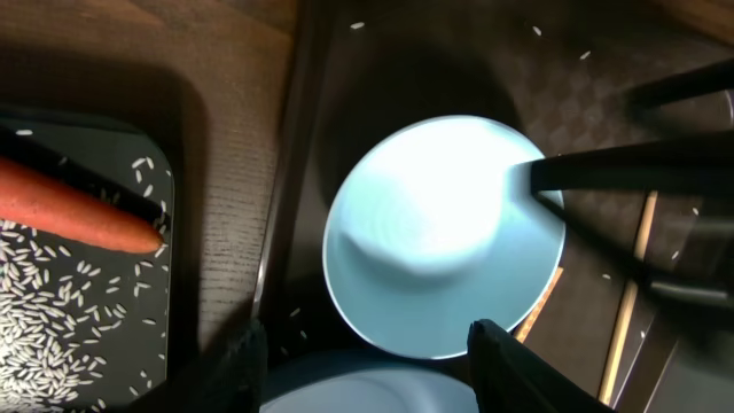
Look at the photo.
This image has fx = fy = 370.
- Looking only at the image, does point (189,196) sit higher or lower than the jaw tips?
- higher
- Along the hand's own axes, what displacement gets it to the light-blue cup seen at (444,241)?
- right by 4.5 cm / down by 4.5 cm / forward by 12.2 cm
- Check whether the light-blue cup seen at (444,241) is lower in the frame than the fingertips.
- no
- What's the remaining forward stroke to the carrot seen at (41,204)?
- 7.5 cm
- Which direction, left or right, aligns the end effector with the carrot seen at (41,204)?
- left
